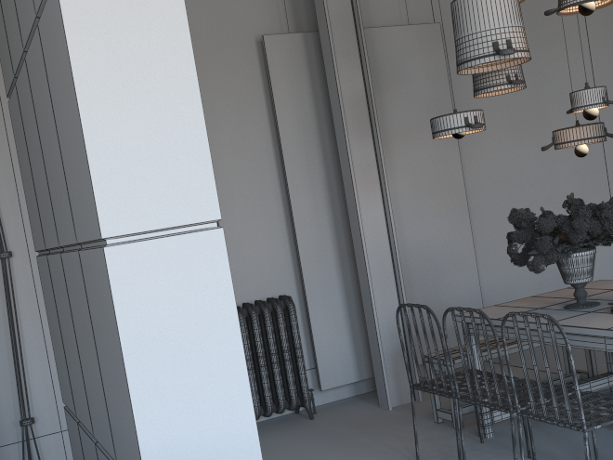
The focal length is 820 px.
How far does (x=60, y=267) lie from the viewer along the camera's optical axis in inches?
138

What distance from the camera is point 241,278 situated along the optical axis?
256 inches

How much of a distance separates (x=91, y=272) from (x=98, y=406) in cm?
66

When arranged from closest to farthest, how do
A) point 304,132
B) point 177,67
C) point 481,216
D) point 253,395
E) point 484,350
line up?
point 177,67 < point 484,350 < point 253,395 < point 304,132 < point 481,216

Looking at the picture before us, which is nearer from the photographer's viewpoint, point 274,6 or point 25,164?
point 25,164

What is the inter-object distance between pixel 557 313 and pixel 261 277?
8.59 feet

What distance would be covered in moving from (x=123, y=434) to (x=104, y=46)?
1.27m

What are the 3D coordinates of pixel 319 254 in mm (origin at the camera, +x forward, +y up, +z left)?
(6598, -195, -100)

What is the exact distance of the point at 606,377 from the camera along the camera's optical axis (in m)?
5.55

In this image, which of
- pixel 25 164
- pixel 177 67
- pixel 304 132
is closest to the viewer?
pixel 177 67

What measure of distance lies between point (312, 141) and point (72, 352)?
3.41 m

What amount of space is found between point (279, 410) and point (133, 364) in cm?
388

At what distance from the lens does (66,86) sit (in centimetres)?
263

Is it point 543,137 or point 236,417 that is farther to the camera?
point 543,137

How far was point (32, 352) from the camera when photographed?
19.2 feet

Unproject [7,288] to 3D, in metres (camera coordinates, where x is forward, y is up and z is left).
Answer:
(5.75, -0.41, 2.09)

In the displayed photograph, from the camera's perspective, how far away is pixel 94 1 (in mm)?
2538

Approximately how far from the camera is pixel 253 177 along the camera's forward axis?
21.6ft

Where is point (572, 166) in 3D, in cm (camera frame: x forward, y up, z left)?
(789, 60, -254)

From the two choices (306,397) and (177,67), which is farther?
(306,397)

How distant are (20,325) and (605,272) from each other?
5396 millimetres

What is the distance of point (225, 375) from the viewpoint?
2652 millimetres

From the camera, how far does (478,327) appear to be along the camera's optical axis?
5028 millimetres
